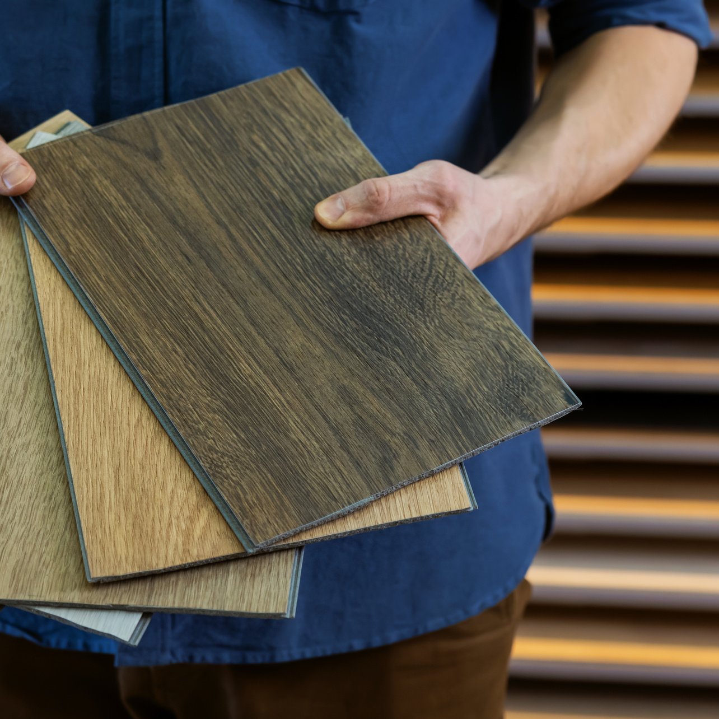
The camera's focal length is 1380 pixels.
camera range to the spot at column 393, row 117 = 35 inches
the vinyl floor sample at column 279, row 307 z distance from camera = 30 inches
the fanned stack of planks z-depth = 28 inches
estimated depth of the spot at column 196, row 558 = 26 inches
